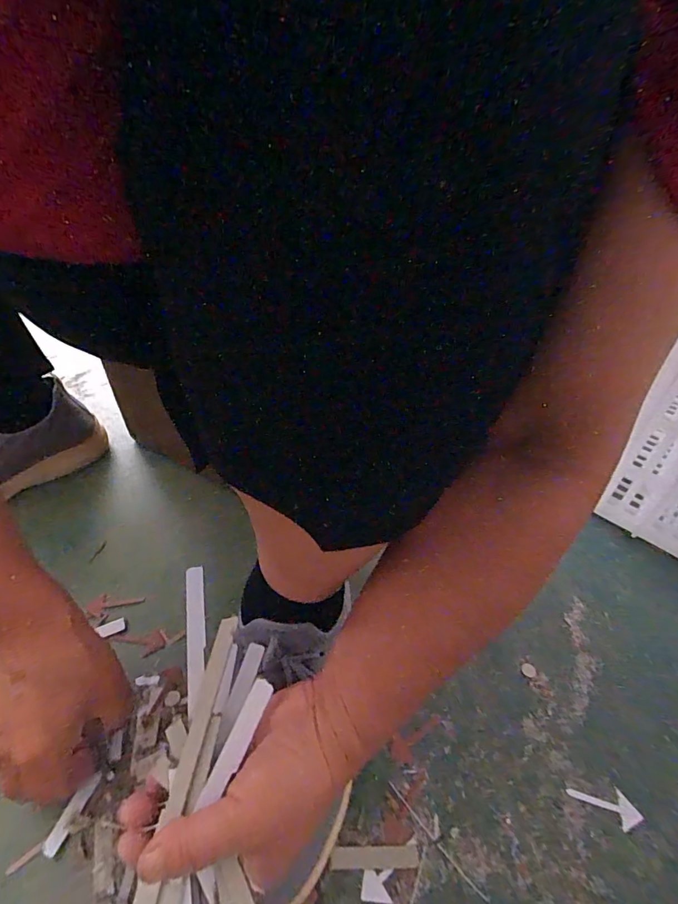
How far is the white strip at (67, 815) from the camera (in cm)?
28.7
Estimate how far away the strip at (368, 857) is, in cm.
27.5
